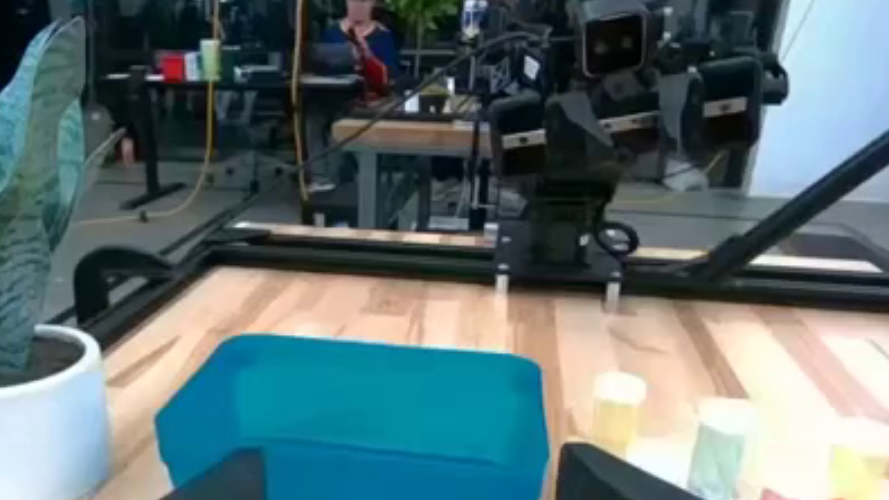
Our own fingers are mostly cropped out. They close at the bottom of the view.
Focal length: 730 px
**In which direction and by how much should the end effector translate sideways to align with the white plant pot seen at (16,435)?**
18.4cm left

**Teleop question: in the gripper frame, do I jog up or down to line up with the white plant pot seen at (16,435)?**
down

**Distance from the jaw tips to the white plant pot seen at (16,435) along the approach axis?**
approx. 23.8cm

